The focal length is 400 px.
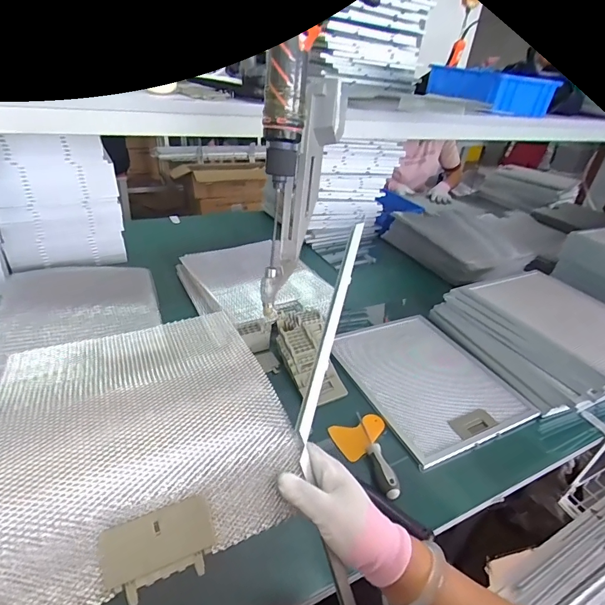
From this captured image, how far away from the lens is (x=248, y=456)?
1.261 ft

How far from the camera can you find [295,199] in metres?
0.42

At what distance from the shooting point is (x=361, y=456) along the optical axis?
2.079 ft

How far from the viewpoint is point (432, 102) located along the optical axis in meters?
0.61

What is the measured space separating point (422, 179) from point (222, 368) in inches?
75.10

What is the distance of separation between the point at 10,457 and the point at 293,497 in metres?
0.25

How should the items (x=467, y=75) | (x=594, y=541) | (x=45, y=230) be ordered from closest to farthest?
(x=594, y=541), (x=467, y=75), (x=45, y=230)

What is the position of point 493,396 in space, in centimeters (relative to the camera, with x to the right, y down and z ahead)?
(38.8, 19.0, 82.0)

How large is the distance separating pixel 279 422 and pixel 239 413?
0.04 meters

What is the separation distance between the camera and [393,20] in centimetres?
102.3

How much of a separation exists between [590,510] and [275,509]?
738 millimetres

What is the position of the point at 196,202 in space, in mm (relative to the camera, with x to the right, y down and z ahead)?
(-691, -651, 2631)

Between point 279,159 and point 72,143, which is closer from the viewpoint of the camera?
point 279,159

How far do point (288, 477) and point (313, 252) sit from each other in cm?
94.6

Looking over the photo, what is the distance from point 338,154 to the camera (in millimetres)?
1154

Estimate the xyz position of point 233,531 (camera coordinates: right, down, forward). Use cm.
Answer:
(-6.1, 20.0, 35.3)

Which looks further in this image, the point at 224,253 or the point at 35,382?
the point at 224,253

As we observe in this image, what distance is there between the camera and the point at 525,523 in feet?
3.50

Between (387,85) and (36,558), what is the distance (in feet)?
3.79

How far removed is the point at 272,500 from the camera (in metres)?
0.37

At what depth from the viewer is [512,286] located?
109.8 centimetres

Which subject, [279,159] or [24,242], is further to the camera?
[24,242]

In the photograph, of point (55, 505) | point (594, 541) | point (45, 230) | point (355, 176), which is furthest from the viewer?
point (355, 176)
